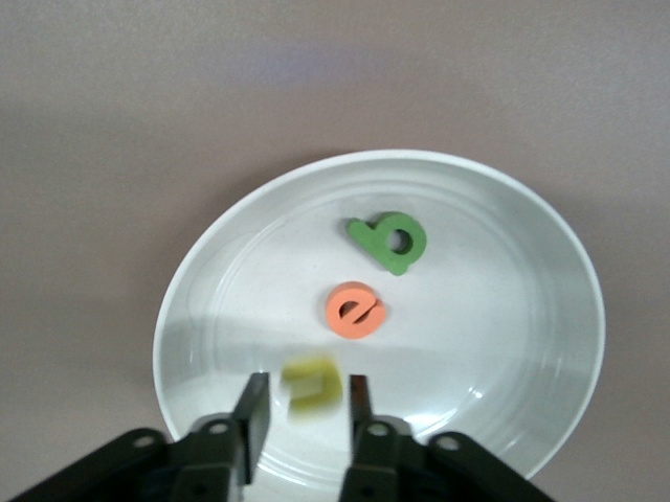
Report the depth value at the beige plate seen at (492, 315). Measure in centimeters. 19.5cm.
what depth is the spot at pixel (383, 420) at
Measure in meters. 0.120m.
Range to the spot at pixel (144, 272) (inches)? 7.3in.
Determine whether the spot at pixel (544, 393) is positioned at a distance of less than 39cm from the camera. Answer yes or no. Yes.
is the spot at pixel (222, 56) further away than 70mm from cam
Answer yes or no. Yes.
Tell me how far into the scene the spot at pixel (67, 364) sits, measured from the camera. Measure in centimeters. 19.8cm.
